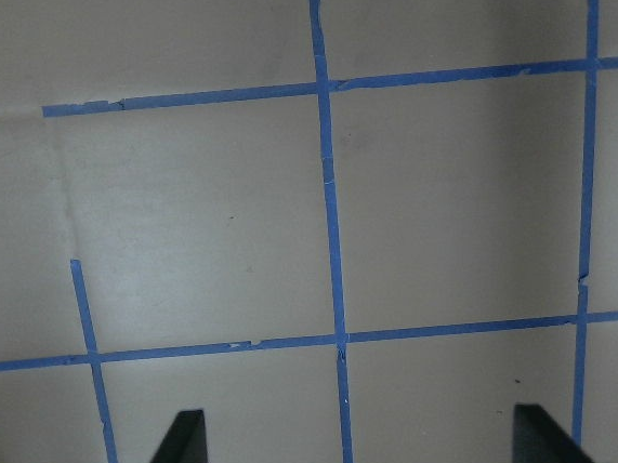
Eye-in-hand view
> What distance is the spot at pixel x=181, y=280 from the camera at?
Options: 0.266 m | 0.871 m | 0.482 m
0.482 m
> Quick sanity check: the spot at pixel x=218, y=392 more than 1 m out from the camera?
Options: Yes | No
No
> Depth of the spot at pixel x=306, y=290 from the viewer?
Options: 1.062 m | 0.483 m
0.483 m
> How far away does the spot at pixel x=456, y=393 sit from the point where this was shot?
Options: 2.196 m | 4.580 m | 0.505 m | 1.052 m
0.505 m
